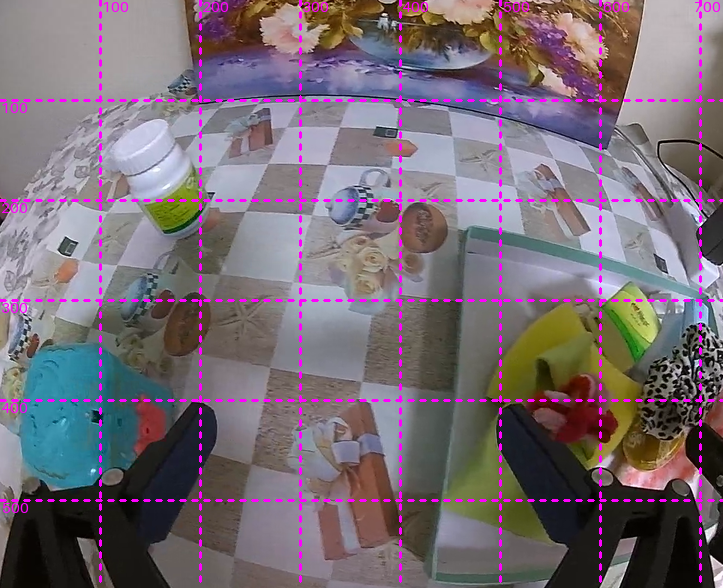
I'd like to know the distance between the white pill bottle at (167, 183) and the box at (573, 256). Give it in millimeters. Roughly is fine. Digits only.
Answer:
327
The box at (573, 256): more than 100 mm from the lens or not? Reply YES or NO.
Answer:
YES
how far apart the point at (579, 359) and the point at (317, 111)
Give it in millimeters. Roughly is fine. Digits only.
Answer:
375
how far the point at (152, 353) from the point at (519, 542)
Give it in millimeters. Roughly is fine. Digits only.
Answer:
299
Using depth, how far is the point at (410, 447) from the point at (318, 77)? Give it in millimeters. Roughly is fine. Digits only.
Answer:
425
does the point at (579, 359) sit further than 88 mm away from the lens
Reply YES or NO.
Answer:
YES
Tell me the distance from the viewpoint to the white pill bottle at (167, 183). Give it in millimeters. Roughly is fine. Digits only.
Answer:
217
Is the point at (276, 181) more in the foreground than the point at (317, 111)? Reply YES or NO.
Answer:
YES
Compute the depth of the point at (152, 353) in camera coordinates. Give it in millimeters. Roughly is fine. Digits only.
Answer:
220
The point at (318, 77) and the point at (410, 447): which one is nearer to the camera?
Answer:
point at (410, 447)
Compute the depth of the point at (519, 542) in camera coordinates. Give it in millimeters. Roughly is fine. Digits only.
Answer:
153
